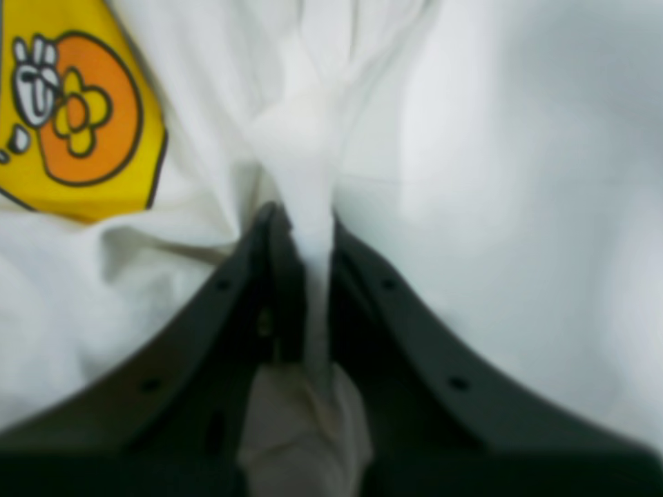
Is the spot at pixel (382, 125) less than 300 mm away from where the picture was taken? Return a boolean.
true
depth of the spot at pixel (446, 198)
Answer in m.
approx. 0.125 m
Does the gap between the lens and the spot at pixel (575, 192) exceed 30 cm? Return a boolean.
false
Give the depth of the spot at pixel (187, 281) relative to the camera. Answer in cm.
approx. 12.2 cm
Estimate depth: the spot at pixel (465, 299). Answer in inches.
approx. 5.2 in
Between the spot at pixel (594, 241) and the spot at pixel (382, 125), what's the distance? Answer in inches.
approx. 3.0 in
